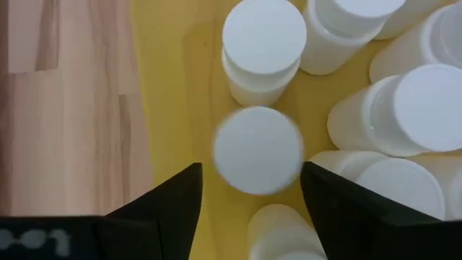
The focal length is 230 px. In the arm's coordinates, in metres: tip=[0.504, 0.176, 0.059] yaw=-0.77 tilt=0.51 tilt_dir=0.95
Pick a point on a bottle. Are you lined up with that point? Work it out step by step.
Bottle: at (429, 44)
Spot straight below the gripper: (254, 172)
Offset right in the image ≈ 0.084 m
Offset up in the image ≈ 0.061 m
Image right, in the arm's axes = (cos(yaw), sin(yaw)) = (cos(-0.77), sin(-0.77)) = (0.718, -0.696)
Image up, in the arm's axes = (-sin(yaw), cos(yaw)) = (0.696, 0.718)
Move = offset right · image right + offset up · image up = 0.084 · (0.718, -0.696) + 0.061 · (0.696, 0.718) = (0.103, -0.015) m
New position = tip + move = (0.504, 0.176) + (0.103, -0.015) = (0.607, 0.161) m
Length of the move = √(0.103² + (-0.015)²) = 0.104 m
Lined up (within 0.02 m)? 0.104 ≥ 0.02, so no
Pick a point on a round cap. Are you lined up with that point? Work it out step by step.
Round cap: at (265, 27)
Spot straight below the gripper: (254, 172)
Offset right in the image ≈ 0.005 m
Offset up in the image ≈ 0.058 m
Image right, in the arm's axes = (cos(yaw), sin(yaw)) = (cos(-0.77), sin(-0.77)) = (0.718, -0.696)
Image up, in the arm's axes = (-sin(yaw), cos(yaw)) = (0.696, 0.718)
Move = offset right · image right + offset up · image up = 0.005 · (0.718, -0.696) + 0.058 · (0.696, 0.718) = (0.044, 0.038) m
New position = tip + move = (0.504, 0.176) + (0.044, 0.038) = (0.548, 0.214) m
Length of the move = √(0.044² + 0.038²) = 0.058 m
Lined up (within 0.02 m)? 0.058 ≥ 0.02, so no
